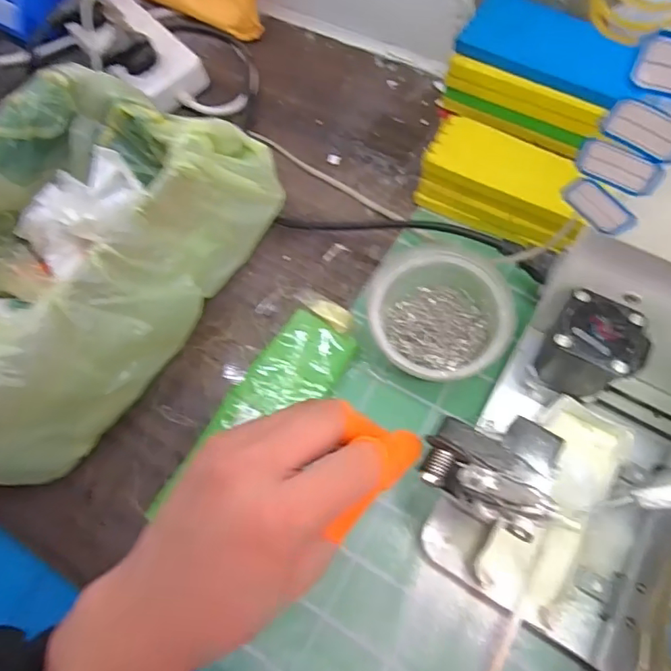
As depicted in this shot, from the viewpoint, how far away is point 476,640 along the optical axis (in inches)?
12.84

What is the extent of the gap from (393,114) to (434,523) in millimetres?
368

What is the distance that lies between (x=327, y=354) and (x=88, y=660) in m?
0.214

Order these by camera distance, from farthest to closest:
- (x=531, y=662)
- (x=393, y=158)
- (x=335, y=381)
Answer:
(x=393, y=158) → (x=335, y=381) → (x=531, y=662)

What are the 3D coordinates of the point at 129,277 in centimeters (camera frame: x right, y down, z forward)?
(-13.9, -4.1, 35.5)

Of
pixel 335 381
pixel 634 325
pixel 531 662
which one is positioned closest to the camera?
pixel 634 325

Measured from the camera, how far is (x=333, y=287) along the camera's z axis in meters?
0.420

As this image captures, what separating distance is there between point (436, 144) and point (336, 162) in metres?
0.103

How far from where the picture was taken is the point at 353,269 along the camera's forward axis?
1.423ft

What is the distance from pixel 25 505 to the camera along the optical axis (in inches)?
14.59

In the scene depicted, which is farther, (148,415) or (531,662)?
(148,415)

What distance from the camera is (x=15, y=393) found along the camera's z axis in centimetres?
31.8

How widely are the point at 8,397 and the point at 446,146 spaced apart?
351 mm

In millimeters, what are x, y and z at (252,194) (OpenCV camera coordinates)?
(-62, -109, 391)

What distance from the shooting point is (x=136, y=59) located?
47.9cm

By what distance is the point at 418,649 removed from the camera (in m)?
0.329

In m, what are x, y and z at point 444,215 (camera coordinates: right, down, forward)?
(0.095, -0.105, 0.440)

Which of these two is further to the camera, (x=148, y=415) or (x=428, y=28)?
(x=428, y=28)

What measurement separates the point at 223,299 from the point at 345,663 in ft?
0.875

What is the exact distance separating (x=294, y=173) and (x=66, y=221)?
0.191m

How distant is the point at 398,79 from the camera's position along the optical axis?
19.99 inches

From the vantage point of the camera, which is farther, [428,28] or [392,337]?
[428,28]

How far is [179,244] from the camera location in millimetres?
374
